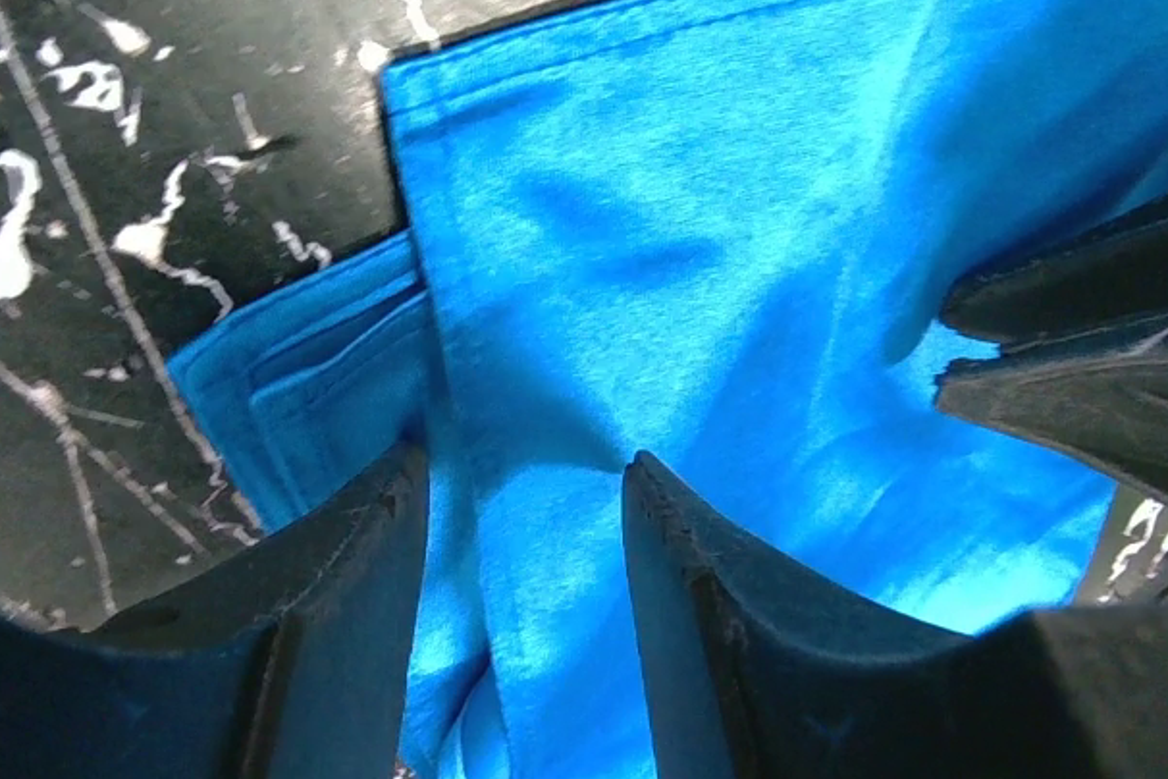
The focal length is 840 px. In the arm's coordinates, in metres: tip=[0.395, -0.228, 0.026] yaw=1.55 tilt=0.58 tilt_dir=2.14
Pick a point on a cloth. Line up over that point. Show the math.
Cloth: pixel (716, 162)
Spot straight below the gripper: (510, 445)
Error right in the picture: about 0.040 m
Error up in the picture: about 0.047 m
Picture right, in the arm's axes = (cos(yaw), sin(yaw)) = (cos(1.55), sin(1.55)) = (0.021, 1.000)
Picture up, in the arm's axes = (-sin(yaw), cos(yaw)) = (-1.000, 0.021)
Move = error right * picture right + error up * picture up = 0.040 * (0.021, 1.000) + 0.047 * (-1.000, 0.021) = (-0.046, 0.041) m
Goal = tip + move = (0.395, -0.228) + (-0.046, 0.041) = (0.349, -0.187) m
Length of the move = sqrt((-0.046)^2 + 0.041^2) = 0.062 m
Already lined up (within 0.02 m)? 0.062 >= 0.02, so no
